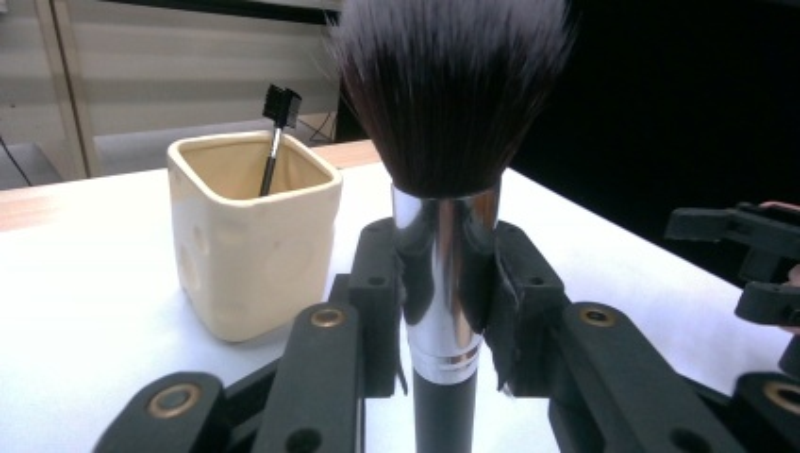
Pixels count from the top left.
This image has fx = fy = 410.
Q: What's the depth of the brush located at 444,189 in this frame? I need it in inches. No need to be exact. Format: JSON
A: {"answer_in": 3}
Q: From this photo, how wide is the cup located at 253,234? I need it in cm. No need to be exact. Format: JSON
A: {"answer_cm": 10}
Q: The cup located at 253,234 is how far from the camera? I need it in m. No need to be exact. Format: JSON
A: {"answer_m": 0.21}
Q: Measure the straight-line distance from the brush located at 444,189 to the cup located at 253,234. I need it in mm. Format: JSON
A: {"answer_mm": 159}
